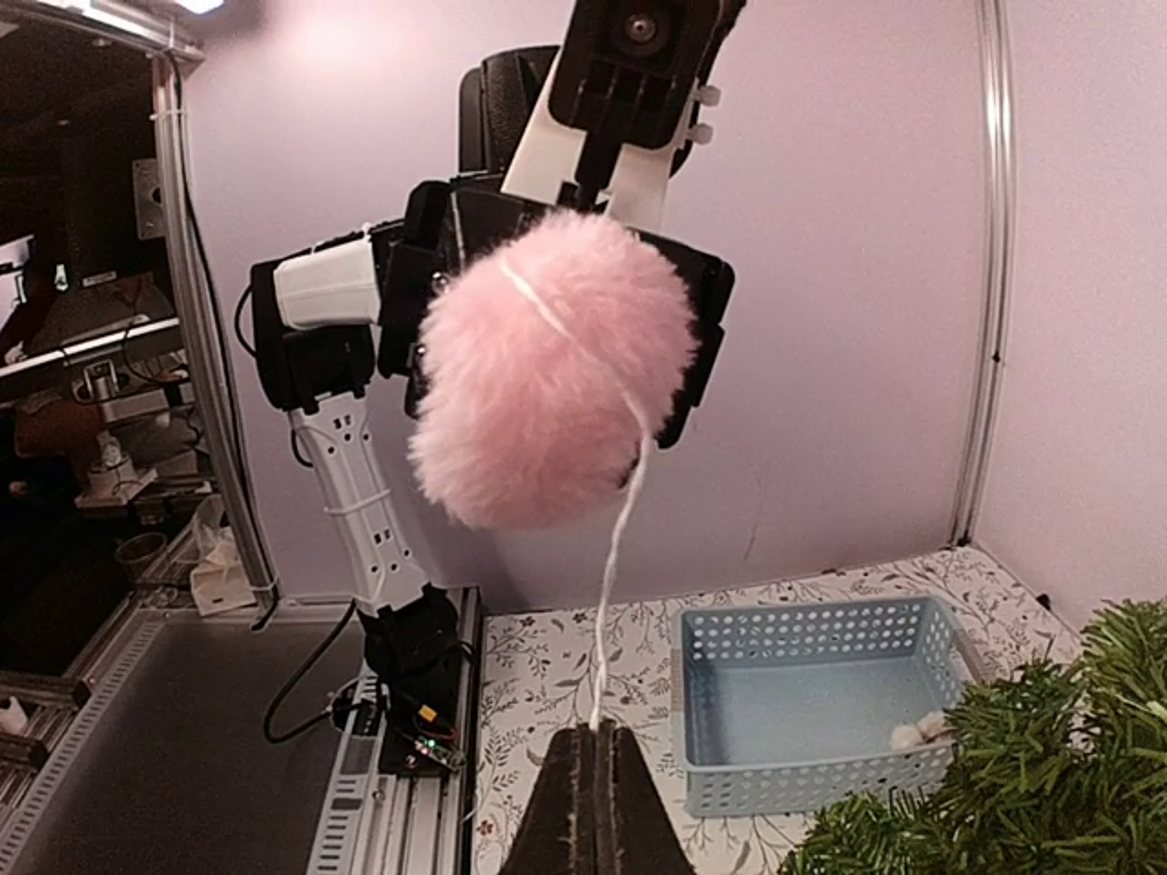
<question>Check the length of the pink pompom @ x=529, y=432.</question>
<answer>Roughly 0.056 m</answer>
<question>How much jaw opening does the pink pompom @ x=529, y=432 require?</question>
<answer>Roughly 0.040 m</answer>
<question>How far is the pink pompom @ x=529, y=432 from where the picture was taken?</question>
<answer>Roughly 0.093 m</answer>
